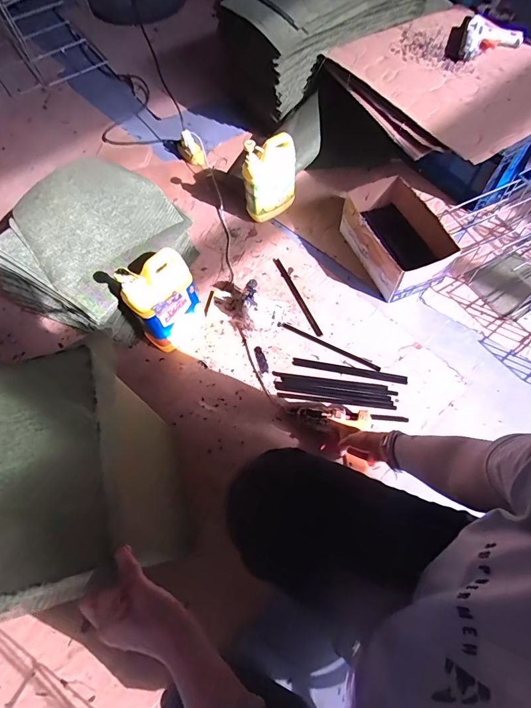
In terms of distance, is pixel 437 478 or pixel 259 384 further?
pixel 259 384

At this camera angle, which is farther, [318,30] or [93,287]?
[318,30]

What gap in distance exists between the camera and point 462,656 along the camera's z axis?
10.69 inches

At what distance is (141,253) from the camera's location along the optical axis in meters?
0.864

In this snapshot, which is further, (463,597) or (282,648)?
(282,648)

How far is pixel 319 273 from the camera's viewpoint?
1.057m

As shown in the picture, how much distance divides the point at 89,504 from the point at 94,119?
1440 millimetres

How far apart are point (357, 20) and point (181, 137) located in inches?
24.39

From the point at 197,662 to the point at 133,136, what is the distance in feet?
4.847

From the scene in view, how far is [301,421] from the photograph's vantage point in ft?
2.767

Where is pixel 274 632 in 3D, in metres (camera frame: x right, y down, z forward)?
(0.017, 0.532, 0.738)

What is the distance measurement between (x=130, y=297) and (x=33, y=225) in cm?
32.6

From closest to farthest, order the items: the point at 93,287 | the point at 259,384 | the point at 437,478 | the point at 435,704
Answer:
the point at 435,704 < the point at 437,478 < the point at 93,287 < the point at 259,384

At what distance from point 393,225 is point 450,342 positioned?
0.378 metres

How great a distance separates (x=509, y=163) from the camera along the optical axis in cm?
100.7

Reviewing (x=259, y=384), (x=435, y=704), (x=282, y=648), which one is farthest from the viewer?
(x=259, y=384)

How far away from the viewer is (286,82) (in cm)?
112.4

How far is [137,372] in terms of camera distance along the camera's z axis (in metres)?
0.961

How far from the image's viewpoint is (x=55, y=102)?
142.3 cm

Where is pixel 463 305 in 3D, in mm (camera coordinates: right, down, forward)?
(525, -128, 1004)

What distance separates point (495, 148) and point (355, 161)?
0.427 metres

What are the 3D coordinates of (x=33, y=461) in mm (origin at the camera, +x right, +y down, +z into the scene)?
(-272, 126, 457)

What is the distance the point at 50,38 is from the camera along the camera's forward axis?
1.713 meters
